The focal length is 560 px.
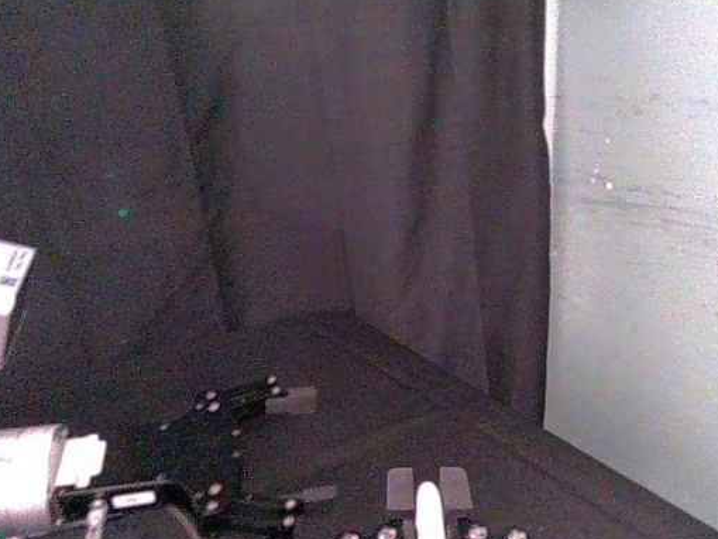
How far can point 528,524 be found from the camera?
0.413 m

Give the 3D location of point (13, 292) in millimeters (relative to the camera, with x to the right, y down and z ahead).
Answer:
(-141, 10, 233)

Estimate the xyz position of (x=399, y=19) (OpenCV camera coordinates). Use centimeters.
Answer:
(5.6, -33.9, 75.1)

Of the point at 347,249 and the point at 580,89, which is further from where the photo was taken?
the point at 347,249

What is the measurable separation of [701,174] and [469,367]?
45.3 cm

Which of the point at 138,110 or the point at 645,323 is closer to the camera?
the point at 138,110

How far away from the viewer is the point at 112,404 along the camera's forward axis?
66.1 centimetres

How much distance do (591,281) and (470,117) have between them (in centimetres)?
30.1

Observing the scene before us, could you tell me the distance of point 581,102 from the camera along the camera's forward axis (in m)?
0.760

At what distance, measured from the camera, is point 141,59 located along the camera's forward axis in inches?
26.28

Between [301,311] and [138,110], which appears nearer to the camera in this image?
[138,110]

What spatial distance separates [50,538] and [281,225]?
477 millimetres

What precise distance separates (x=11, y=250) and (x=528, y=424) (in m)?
0.457

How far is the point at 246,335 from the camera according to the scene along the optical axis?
0.809m

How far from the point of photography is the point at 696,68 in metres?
0.619

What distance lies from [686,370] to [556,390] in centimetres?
24.2

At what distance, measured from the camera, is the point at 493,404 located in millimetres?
575

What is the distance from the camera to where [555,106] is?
0.800 m

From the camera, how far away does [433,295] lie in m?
0.889

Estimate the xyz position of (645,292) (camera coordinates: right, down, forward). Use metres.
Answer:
(0.390, 0.032, 0.733)

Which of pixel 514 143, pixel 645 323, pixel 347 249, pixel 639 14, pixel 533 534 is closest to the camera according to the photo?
pixel 533 534

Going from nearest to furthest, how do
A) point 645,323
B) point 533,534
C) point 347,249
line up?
point 533,534 → point 645,323 → point 347,249

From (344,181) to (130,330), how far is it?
1.183 ft
